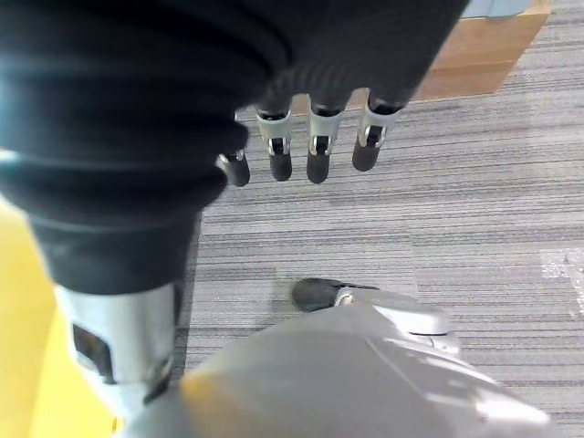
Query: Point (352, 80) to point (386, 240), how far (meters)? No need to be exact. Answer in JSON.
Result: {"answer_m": 0.54}
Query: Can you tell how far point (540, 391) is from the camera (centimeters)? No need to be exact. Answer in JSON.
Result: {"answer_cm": 49}
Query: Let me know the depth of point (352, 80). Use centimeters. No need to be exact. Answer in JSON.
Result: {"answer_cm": 9}
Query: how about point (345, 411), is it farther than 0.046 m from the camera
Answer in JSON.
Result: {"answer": true}
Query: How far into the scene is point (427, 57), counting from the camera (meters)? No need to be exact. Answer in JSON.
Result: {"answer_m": 0.08}
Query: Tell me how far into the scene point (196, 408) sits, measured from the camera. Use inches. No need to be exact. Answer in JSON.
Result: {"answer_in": 3}
